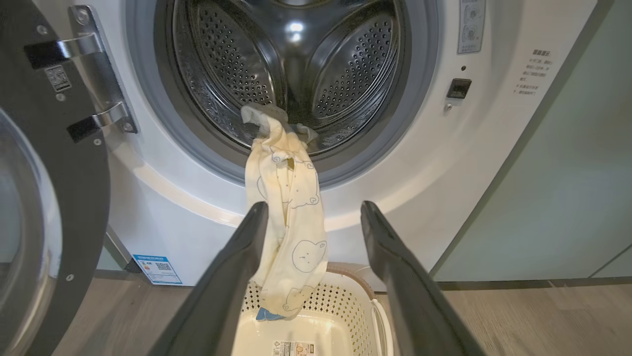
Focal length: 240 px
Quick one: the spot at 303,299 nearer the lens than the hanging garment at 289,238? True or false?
false
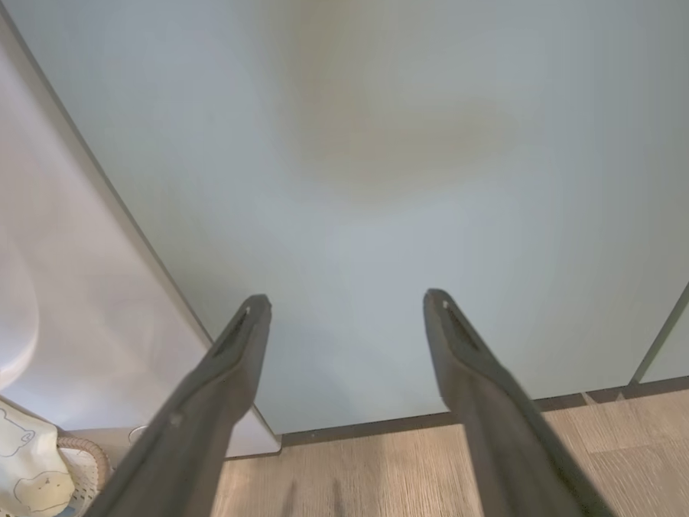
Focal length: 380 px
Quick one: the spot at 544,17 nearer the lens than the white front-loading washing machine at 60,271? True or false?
true
